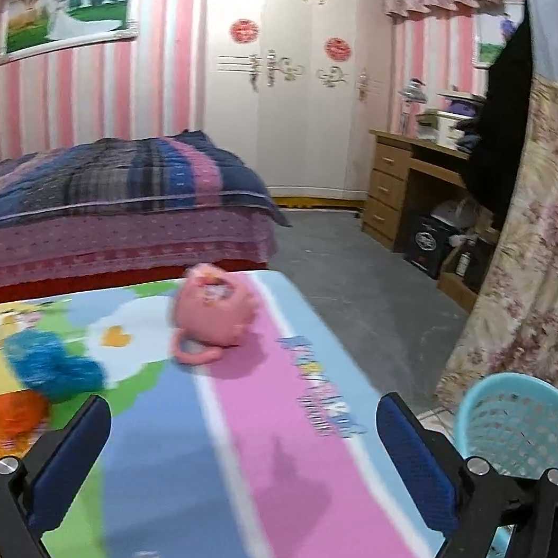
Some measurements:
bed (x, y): 56,219
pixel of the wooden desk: 411,192
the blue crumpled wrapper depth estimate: 248 millimeters
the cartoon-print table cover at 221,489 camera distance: 215 millimeters
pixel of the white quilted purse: no white quilted purse in view
